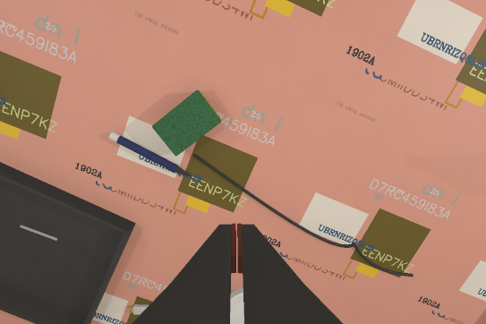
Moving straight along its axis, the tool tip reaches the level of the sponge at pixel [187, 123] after 28.0 centimeters.
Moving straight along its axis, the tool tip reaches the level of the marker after 30.0 centimeters.
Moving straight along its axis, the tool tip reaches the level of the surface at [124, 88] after 31.6 centimeters.
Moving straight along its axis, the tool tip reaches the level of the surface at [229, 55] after 32.0 centimeters.
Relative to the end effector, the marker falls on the left.
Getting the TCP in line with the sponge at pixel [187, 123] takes 7.1 centimeters to the left and 2.3 centimeters up.
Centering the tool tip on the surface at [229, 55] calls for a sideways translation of 1.1 centimeters to the left.
